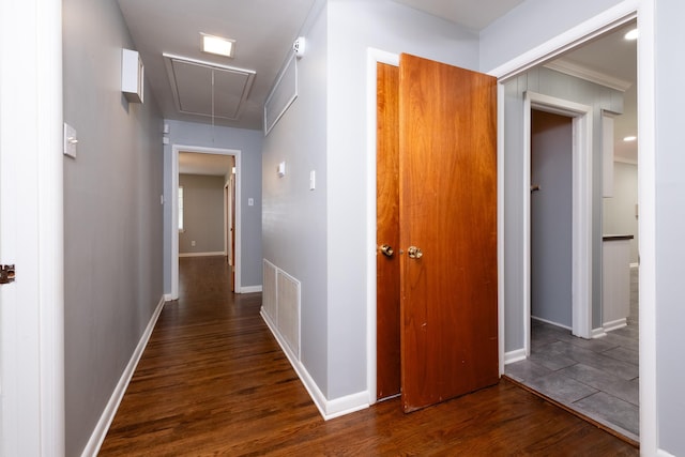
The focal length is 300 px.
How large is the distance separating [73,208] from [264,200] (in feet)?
6.74

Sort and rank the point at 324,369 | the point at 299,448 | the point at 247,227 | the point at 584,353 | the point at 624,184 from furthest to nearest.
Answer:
the point at 624,184 > the point at 247,227 > the point at 584,353 > the point at 324,369 > the point at 299,448

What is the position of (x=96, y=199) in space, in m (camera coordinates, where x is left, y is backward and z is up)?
(1.22, -1.49, 0.14)

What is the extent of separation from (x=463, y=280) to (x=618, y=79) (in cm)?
274

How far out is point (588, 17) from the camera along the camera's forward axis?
148cm

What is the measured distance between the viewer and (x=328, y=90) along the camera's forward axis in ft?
5.38

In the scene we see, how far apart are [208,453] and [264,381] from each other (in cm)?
65

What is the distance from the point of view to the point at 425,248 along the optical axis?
5.64ft

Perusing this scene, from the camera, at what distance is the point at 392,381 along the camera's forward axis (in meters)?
1.84

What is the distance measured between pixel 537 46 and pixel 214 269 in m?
6.57

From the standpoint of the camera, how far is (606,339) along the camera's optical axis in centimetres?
268

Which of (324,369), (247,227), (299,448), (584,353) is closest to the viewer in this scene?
(299,448)

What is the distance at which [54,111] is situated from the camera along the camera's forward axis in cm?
103

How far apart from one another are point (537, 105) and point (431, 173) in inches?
57.8

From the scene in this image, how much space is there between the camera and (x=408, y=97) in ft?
5.42

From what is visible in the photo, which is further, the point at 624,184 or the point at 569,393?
the point at 624,184

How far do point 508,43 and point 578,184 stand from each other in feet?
5.10

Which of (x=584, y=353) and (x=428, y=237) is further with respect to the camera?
(x=584, y=353)

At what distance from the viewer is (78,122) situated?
50.0 inches

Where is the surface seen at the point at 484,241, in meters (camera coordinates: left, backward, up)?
(-0.91, -1.94, -0.08)

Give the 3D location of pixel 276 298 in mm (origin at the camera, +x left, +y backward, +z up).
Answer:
(601, -2748, -635)

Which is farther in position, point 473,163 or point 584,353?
point 584,353

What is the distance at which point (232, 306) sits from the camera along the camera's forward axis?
3.80m
